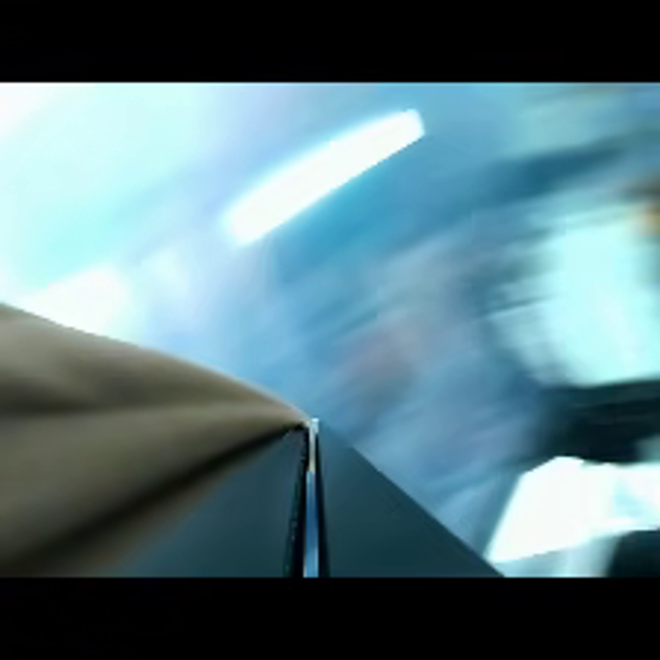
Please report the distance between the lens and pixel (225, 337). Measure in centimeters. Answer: 59.9 cm from the camera.
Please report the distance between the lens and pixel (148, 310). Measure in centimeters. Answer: 55.9 cm from the camera.
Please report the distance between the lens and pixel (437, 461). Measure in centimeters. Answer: 72.6 cm from the camera.
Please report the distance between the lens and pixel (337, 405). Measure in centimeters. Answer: 65.8 cm from the camera.
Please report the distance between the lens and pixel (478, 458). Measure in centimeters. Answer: 77.2 cm from the camera.
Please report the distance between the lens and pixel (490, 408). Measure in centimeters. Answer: 81.4 cm from the camera.
